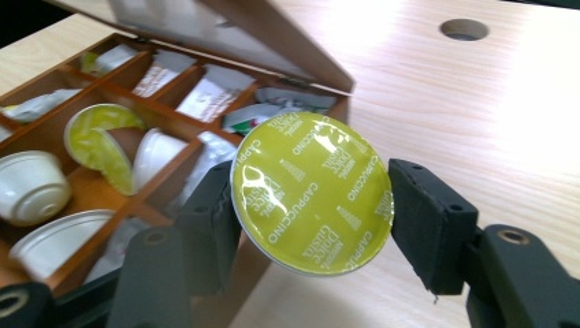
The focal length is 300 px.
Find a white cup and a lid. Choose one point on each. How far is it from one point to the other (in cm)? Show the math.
White cup: at (34, 187), depth ≈ 19.5 cm
Lid: at (312, 196), depth ≈ 8.2 cm
Gap across the image ≈ 17.4 cm
Depth gap = 19.5 − 8.2 = 11.3 cm
Straight-line distance = √(gap across the image² + depth gap²) = √(17.4² + 11.3²) = 20.7 cm
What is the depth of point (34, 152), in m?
0.207
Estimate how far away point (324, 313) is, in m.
0.165
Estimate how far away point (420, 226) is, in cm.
7.8
